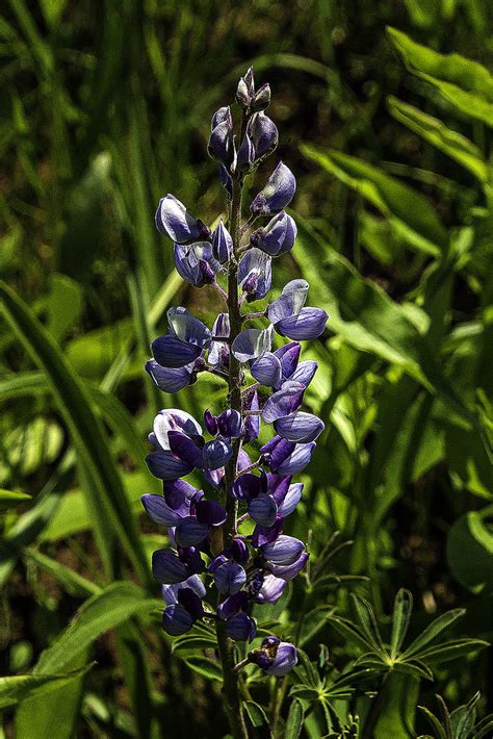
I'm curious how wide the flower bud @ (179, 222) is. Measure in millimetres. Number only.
7
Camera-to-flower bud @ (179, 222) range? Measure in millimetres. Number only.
331
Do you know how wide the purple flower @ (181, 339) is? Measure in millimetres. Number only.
11
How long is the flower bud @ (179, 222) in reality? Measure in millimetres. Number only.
12
